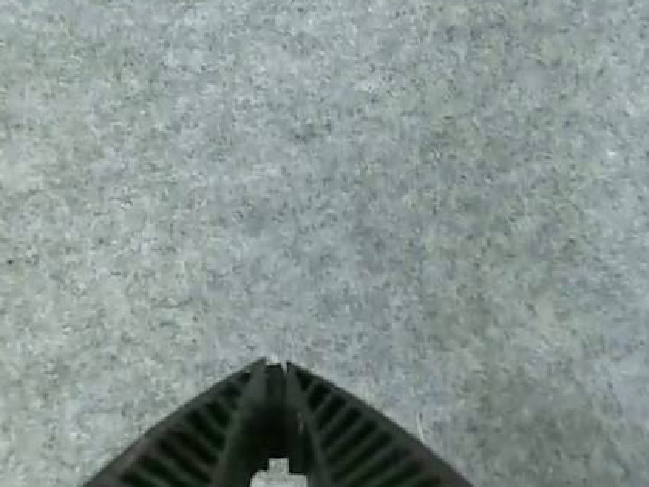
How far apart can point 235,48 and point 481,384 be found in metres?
0.123

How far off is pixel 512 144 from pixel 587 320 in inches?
2.17

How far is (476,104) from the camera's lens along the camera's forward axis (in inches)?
8.32

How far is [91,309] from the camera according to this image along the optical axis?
19.7 cm

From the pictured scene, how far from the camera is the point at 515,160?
0.206 meters

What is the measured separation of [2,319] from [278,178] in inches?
3.43

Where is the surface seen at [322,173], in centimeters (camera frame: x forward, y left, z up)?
(20.6, 0.1, 2.0)

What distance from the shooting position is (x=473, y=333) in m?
0.193

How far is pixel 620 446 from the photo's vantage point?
0.605ft

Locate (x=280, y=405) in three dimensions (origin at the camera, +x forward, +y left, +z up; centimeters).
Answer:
(12.2, 0.8, -2.9)

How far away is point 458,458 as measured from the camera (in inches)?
7.24

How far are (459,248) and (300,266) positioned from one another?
4.5cm

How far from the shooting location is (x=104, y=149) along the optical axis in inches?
8.24

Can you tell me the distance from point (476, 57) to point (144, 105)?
10.1 centimetres

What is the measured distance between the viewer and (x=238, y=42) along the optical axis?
21.9cm

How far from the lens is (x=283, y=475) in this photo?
0.603 ft

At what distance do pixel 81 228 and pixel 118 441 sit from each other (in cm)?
6.2

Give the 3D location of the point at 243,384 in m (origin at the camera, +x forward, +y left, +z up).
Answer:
(0.121, 0.014, -0.024)
